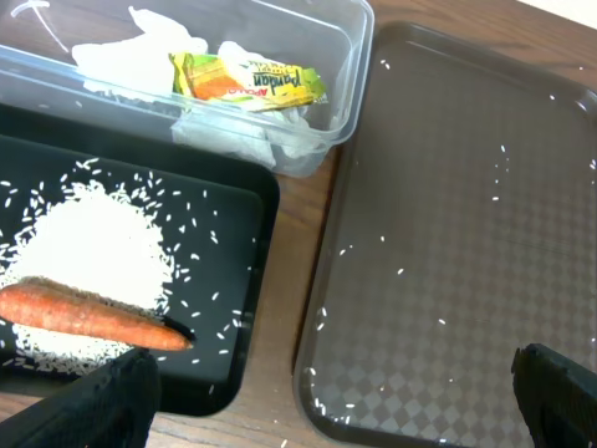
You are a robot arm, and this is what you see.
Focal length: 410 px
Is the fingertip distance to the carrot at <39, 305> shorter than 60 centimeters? Yes
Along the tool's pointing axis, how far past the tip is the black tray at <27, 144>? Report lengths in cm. About 24.5 centimeters
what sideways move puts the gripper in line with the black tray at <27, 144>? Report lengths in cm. 24.6 centimeters left
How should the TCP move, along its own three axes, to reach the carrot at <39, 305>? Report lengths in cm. 20.1 centimeters left, 9.7 centimeters down and 14.9 centimeters forward
